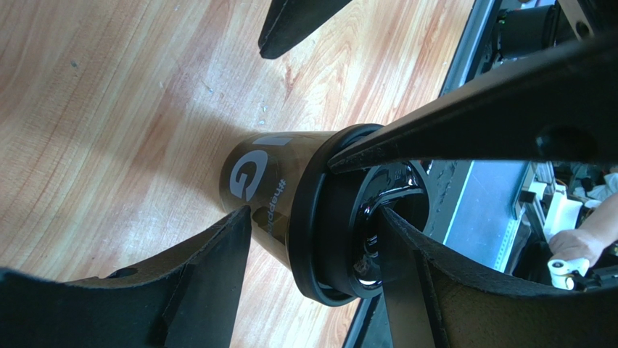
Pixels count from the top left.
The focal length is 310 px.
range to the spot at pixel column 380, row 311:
15 in
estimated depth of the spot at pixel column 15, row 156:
5 in
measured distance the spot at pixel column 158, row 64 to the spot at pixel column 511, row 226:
33 in
